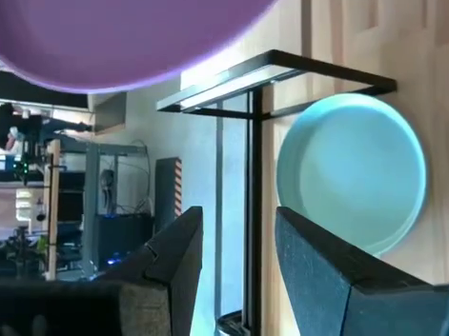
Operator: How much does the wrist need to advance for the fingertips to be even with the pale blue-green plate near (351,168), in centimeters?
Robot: That'd be 23.9 cm.
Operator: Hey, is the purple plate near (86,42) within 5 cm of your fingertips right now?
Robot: no
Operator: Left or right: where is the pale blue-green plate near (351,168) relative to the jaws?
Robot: right
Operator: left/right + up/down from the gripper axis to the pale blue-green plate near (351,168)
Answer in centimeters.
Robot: It's 14.7 cm right and 6.7 cm down.
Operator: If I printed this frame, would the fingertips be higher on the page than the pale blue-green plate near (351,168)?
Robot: No.
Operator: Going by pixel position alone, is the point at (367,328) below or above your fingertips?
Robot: The point at (367,328) appears below the fingertips in the photo.
